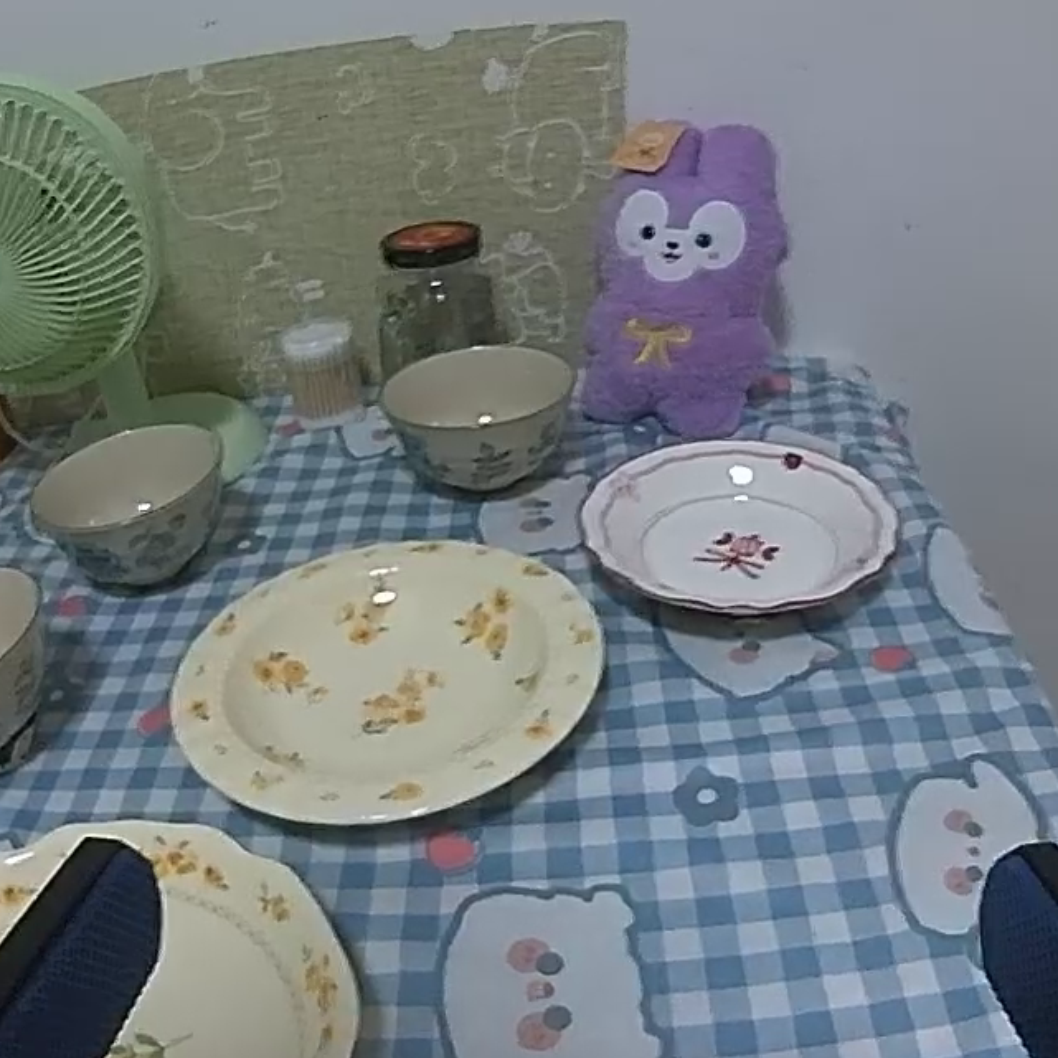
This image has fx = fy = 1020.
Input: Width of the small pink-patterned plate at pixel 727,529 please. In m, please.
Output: 0.175 m
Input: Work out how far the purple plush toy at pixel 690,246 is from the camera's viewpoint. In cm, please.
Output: 66.2 cm
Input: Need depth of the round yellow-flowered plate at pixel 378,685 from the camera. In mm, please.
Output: 499 mm
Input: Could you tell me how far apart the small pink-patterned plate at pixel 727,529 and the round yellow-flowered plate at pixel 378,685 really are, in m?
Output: 0.226 m
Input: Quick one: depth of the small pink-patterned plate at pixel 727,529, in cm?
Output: 59.6 cm
